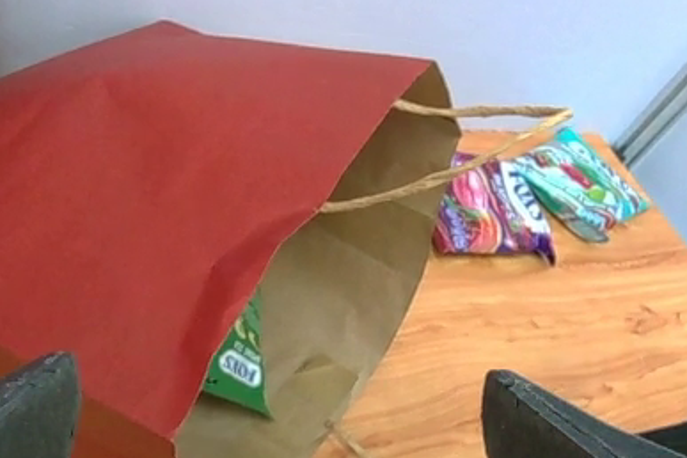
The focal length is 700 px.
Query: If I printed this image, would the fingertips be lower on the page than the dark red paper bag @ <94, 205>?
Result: yes
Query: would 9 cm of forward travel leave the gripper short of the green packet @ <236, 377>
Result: yes
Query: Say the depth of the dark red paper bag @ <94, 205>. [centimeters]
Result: 31.1 cm
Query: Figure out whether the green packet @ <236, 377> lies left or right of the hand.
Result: left
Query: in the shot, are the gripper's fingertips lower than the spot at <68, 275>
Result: yes
